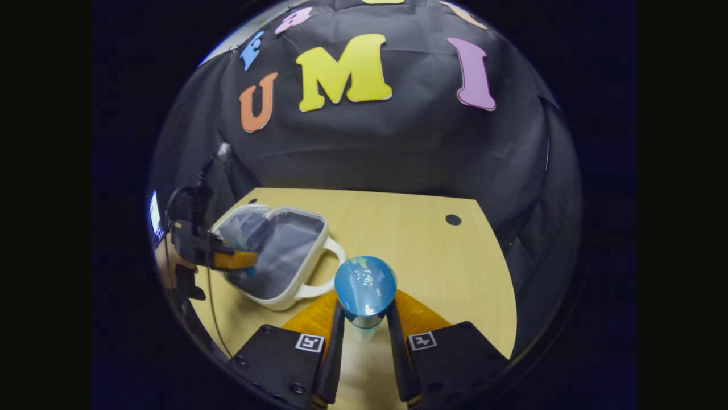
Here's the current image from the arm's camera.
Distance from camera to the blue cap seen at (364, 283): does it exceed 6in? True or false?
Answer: False.
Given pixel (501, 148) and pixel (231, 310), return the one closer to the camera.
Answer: Should be pixel (231, 310).
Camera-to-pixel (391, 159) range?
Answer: Looks like 25.3in.
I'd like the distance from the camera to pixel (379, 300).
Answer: It's about 3.6in away.
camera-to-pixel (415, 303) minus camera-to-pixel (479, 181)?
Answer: Around -19.2in, I think.
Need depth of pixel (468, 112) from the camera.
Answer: Depth: 17.5in.
